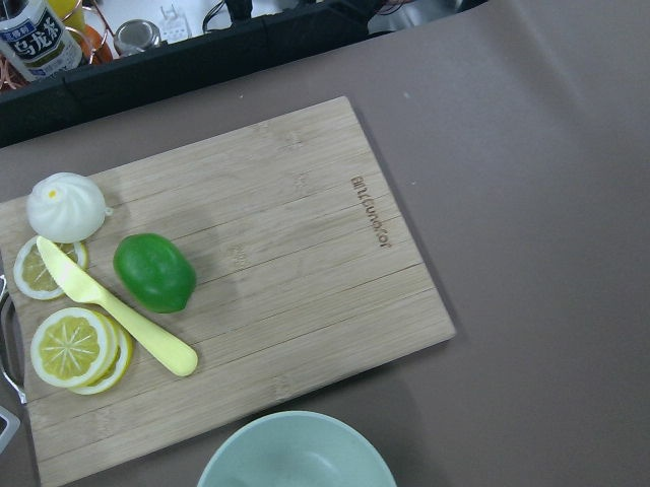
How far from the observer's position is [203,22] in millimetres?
559

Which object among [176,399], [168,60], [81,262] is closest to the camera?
[176,399]

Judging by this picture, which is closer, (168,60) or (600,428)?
(600,428)

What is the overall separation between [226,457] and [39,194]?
25.0cm

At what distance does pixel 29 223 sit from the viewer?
40.7 centimetres

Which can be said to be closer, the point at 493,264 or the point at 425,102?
the point at 493,264

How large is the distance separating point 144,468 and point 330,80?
1.242ft

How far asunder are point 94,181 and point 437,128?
1.043 feet

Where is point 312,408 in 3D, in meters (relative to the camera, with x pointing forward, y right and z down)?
(0.372, -0.010, 0.128)

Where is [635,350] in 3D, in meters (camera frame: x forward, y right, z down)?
(0.385, 0.253, 0.085)

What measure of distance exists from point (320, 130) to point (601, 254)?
271 mm

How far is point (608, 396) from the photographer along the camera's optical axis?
0.373m

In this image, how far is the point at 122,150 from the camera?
446 millimetres

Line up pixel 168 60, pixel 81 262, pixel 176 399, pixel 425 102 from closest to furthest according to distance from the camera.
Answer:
1. pixel 176 399
2. pixel 81 262
3. pixel 168 60
4. pixel 425 102

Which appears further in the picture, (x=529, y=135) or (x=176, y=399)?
(x=529, y=135)

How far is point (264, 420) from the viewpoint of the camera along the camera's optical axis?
320mm

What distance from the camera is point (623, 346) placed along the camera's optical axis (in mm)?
385

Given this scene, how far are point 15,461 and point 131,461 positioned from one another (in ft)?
0.295

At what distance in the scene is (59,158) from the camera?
0.444m

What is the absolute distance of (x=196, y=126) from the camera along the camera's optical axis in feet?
1.488

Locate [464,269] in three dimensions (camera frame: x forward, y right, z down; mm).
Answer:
(407, 120, 20)

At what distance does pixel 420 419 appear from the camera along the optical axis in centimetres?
36.8

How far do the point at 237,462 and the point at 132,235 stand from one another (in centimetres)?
18.5
